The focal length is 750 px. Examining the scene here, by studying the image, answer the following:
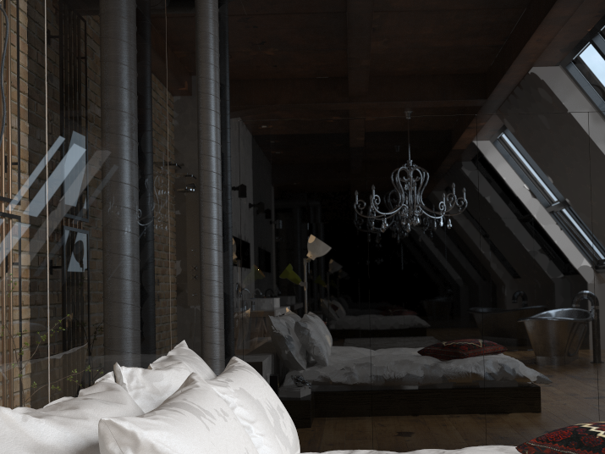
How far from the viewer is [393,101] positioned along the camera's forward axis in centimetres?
446

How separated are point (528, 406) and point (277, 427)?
7.99ft

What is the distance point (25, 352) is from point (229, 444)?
0.68 meters

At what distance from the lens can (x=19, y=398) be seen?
1936mm

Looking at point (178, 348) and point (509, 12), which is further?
point (509, 12)

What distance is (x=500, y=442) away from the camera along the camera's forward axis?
425 centimetres

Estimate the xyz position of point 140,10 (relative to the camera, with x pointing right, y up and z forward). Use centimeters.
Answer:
(-67, 90, 321)

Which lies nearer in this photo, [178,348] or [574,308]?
[178,348]

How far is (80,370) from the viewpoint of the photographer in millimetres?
2371

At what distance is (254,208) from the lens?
14.6 feet

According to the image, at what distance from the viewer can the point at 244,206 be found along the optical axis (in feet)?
14.7

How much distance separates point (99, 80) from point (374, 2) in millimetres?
2327

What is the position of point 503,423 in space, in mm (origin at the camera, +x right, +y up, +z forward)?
(1167, -1145, 4263)

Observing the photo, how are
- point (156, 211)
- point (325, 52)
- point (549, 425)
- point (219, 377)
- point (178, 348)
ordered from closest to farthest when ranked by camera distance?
point (219, 377)
point (178, 348)
point (156, 211)
point (549, 425)
point (325, 52)

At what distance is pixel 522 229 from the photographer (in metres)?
4.35

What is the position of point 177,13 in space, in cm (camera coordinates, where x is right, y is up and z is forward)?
(-74, 127, 459)

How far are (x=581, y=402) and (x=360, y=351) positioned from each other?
1326mm

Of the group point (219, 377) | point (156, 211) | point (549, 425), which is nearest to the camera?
point (219, 377)

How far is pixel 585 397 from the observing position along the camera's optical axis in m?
4.24

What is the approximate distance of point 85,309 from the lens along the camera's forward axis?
244 centimetres

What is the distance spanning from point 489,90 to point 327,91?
3.16ft

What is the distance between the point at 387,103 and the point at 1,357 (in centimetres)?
307

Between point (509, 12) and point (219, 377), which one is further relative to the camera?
point (509, 12)
